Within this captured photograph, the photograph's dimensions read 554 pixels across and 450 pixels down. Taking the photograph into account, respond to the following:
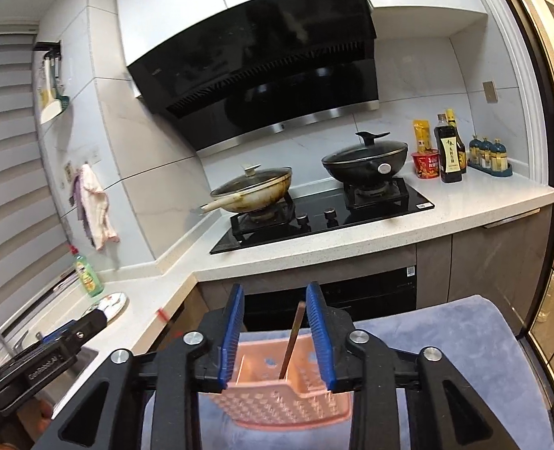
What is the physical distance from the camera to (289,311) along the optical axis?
2.475ft

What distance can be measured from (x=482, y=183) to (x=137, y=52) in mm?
1407

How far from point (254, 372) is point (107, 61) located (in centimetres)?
106.3

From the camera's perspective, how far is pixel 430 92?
897mm

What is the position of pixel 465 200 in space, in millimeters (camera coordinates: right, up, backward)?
(601, 82, -619)

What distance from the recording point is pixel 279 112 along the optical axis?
987 mm

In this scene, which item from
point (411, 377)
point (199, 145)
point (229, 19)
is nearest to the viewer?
point (411, 377)

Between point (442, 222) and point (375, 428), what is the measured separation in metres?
0.668

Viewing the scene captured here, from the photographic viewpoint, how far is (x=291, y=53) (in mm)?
691

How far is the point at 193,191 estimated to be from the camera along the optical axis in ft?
3.644

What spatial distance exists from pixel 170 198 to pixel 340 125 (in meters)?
0.809

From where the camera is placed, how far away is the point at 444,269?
2.021 ft

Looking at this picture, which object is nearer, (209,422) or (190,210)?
(209,422)

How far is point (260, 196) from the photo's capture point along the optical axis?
821mm

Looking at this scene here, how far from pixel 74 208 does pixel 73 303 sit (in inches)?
15.84

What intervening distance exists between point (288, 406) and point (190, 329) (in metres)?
0.515

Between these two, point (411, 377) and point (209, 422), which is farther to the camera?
point (209, 422)

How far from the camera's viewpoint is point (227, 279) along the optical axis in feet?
2.455

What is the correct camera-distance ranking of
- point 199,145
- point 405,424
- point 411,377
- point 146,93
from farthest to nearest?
point 199,145, point 146,93, point 405,424, point 411,377

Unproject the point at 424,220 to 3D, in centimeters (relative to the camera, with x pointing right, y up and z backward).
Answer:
(40.6, 1.3, -59.8)

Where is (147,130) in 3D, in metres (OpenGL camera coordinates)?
(-0.514, 0.382, -0.843)

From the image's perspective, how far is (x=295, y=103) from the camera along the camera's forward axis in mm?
951

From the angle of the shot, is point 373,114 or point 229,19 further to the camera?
point 373,114
